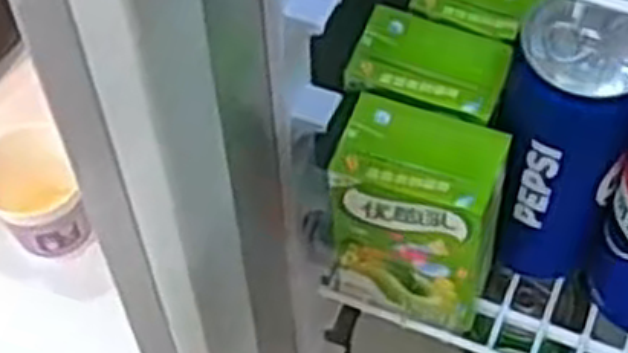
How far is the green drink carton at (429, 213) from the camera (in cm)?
46.7
